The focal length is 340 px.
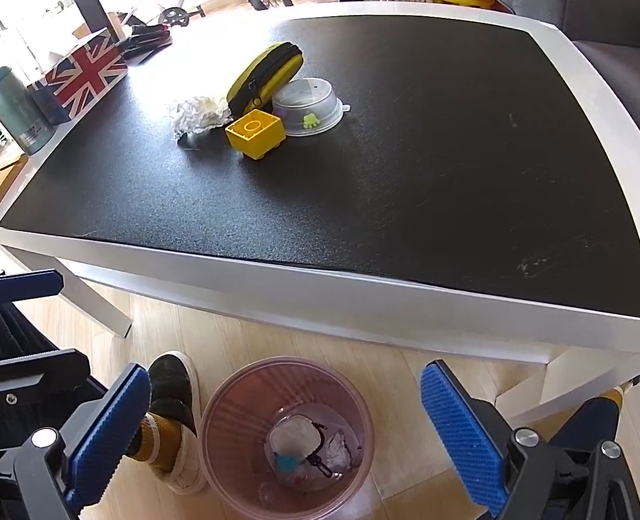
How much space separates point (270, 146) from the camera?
9.67 inches

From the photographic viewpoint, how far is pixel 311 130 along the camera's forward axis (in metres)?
0.256

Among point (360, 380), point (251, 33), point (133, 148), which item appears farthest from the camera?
point (360, 380)

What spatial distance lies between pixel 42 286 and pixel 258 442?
460 millimetres

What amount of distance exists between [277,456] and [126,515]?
1.179ft

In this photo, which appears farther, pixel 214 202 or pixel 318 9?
pixel 318 9

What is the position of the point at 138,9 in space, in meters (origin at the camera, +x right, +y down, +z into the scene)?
(-0.833, -1.246, 1.167)

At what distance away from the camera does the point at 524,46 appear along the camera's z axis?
329mm

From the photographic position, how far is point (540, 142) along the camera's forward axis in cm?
22.3

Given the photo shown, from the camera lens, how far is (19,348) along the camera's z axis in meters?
0.241

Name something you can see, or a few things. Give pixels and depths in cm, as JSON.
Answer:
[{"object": "yellow toy brick", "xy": [257, 133], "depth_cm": 23.1}]

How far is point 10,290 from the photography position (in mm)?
153

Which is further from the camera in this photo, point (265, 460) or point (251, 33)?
point (265, 460)

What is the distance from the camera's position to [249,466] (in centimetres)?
46.3

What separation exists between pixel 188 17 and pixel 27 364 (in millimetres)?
1763

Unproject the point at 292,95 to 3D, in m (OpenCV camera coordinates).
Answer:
(-0.020, -0.132, 0.253)

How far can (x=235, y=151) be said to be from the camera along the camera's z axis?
0.856 feet

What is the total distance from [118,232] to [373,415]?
0.495 meters
